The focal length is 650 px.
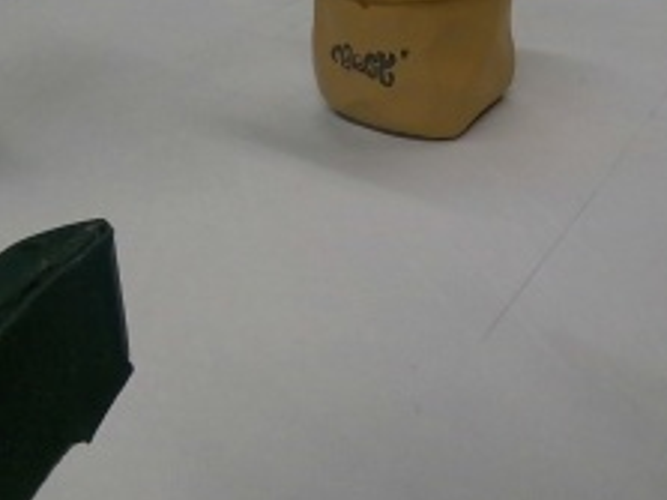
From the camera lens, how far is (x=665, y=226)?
0.651 ft

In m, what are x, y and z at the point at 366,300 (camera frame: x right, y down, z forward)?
(0.010, 0.015, 0.197)

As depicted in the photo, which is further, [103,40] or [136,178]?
[103,40]

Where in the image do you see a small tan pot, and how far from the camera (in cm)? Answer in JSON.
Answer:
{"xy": [414, 13], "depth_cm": 22.3}

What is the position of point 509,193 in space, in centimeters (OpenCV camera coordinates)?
(6.2, -2.0, 22.4)

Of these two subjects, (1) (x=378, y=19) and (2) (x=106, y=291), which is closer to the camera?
(2) (x=106, y=291)

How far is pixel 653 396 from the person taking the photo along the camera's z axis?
154mm

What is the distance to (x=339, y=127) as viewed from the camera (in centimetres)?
27.9

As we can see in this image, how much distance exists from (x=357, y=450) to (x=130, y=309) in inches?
3.65

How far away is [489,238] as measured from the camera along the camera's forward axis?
20.8 centimetres

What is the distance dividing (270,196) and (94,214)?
69 mm

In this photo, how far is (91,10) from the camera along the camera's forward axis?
45.0 centimetres

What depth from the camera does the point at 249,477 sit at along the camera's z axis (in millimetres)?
160

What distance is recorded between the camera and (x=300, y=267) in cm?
21.3

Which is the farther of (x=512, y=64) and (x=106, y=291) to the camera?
(x=512, y=64)

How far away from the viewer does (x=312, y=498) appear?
0.153 m

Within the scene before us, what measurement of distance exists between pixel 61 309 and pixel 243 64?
28.9cm

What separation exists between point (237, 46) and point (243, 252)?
0.600 feet
